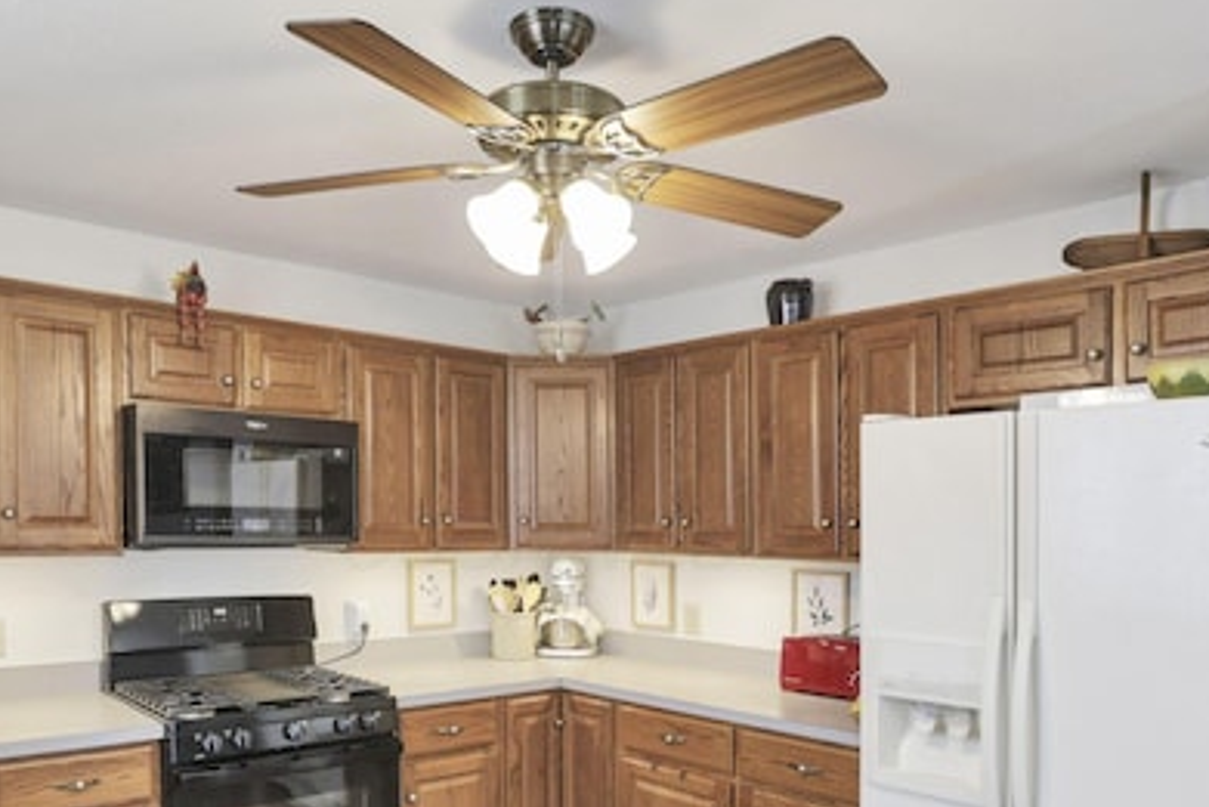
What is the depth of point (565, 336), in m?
3.803
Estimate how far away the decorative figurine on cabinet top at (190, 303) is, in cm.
315.6
